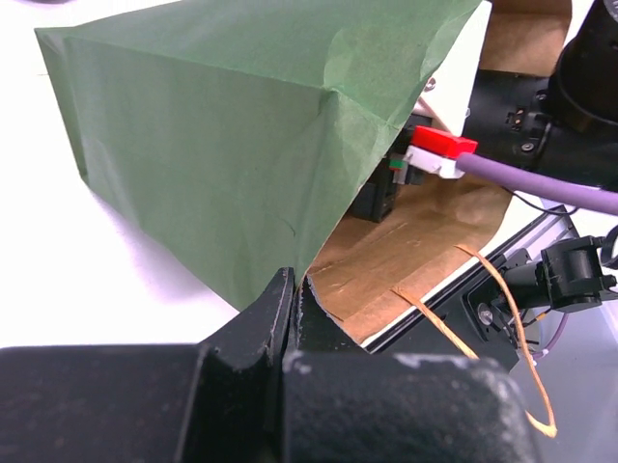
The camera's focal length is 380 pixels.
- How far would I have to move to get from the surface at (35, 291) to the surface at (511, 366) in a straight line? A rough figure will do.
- Roughly 559 millimeters in a straight line.
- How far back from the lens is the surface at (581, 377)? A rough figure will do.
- 608 millimeters, roughly.
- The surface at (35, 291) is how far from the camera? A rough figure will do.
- Looks like 267 millimeters.
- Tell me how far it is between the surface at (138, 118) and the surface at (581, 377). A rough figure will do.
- Around 735 millimeters.
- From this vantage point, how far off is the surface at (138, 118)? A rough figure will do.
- That's 184 millimeters.
